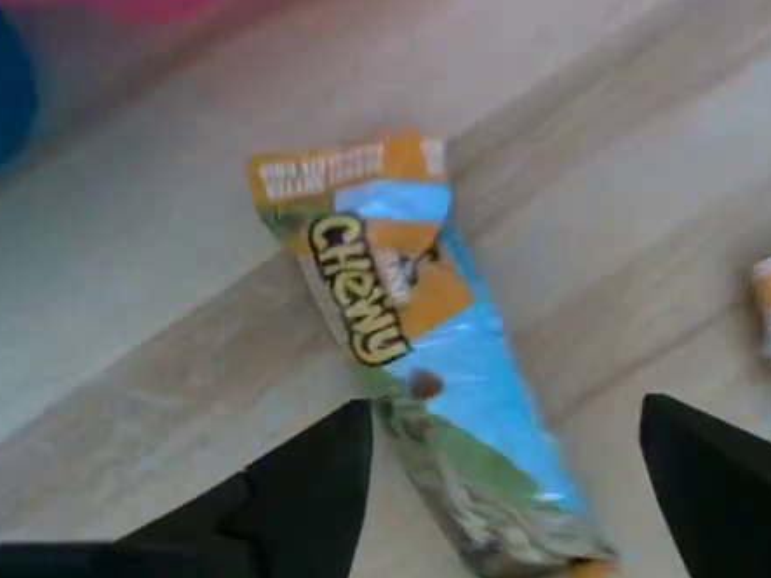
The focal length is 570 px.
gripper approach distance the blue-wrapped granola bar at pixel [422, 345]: 1.0 centimetres
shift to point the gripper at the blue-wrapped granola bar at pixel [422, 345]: left: 1.6 centimetres / up: 1.0 centimetres
